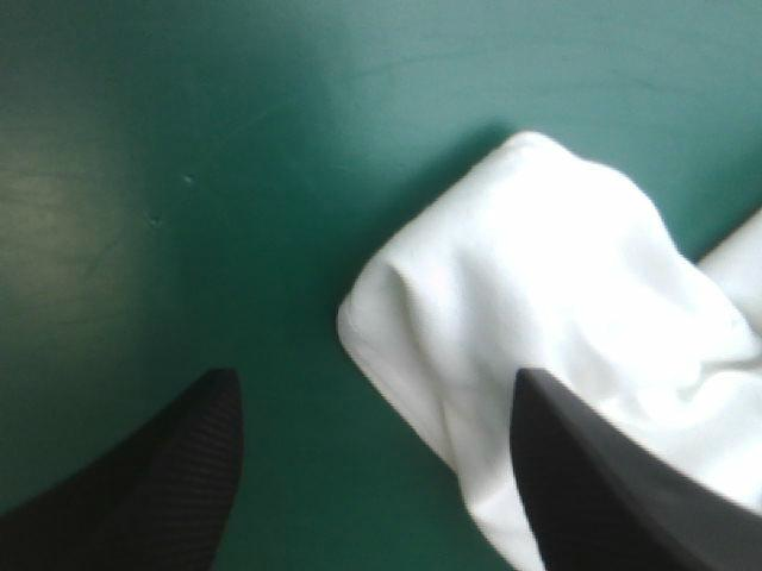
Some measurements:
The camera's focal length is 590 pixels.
[INFO] the cloth @ <644, 347> distance along gripper axis (inches): 1.5
